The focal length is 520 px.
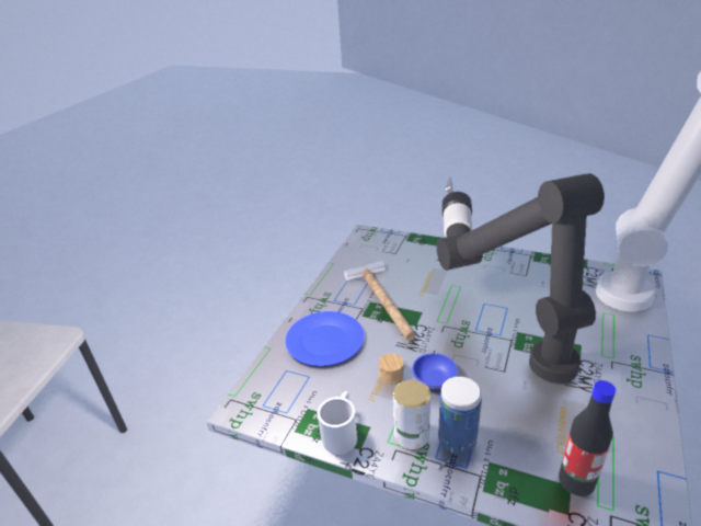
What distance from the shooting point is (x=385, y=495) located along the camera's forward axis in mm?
1577

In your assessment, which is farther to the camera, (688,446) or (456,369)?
(688,446)

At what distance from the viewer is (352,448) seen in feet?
3.212

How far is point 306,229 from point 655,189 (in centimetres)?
201.8

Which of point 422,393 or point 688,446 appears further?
point 688,446

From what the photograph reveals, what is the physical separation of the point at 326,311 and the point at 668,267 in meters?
1.900

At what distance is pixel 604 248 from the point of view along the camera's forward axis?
8.470 feet

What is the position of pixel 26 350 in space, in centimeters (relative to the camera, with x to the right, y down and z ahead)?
(-95.0, 25.6, 153.3)

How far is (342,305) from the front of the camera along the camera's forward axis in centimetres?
133.6

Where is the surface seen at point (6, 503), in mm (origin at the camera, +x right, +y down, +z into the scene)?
(-1079, 753, 1636)

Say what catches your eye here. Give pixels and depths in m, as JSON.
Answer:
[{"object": "jar", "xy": [459, 414], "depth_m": 0.893}, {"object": "bottle", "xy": [588, 443], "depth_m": 0.803}, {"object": "mug", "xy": [337, 415], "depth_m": 1.008}, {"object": "bowl", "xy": [434, 369], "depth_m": 1.127}]

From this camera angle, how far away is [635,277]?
1217mm

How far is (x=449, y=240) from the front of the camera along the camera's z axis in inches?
46.99

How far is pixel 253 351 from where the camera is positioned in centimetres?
213.4

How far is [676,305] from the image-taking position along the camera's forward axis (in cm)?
220.1

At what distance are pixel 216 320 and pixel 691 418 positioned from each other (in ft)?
6.035

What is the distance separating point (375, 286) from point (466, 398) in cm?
50.7

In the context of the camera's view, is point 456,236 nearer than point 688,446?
Yes
